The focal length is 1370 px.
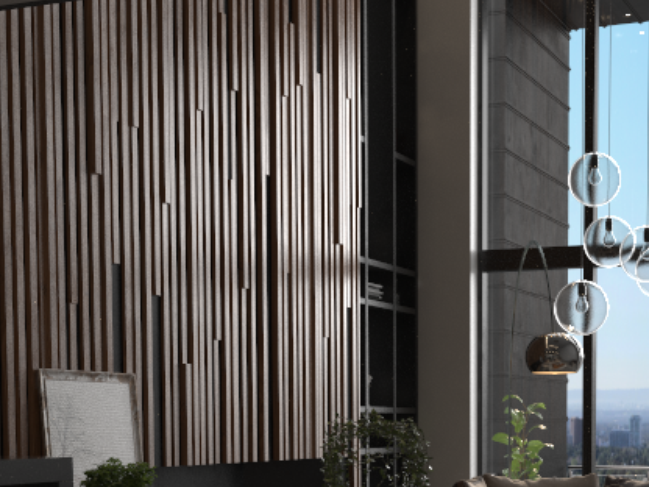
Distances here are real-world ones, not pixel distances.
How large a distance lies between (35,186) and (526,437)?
5270 millimetres

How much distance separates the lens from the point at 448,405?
33.6ft

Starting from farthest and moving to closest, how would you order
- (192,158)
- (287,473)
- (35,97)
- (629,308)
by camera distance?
(629,308), (287,473), (192,158), (35,97)

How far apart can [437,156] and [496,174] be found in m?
0.48

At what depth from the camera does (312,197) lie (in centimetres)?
849

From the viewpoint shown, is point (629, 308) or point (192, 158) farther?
point (629, 308)

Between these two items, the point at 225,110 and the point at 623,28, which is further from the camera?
the point at 623,28

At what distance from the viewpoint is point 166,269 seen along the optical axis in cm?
691

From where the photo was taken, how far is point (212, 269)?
290 inches

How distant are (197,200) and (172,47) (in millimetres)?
744

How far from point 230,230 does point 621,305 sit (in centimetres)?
371

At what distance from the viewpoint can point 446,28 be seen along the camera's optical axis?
34.8 feet

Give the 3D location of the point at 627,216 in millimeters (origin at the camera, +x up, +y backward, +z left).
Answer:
(203, -10116, -2220)

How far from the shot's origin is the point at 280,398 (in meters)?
7.88

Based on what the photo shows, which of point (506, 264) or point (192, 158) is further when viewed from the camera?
point (506, 264)

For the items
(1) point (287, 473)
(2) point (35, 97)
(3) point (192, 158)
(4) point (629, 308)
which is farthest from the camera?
(4) point (629, 308)

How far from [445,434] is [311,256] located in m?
2.44

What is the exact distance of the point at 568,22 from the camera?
10493 mm

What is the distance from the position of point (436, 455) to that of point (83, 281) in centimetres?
462

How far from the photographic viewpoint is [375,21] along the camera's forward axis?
10.3 metres

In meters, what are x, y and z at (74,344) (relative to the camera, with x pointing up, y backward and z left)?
(-0.45, -6.18, 1.11)

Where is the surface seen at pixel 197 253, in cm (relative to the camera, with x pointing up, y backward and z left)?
(-6, -721, 65)

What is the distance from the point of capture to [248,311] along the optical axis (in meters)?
7.67
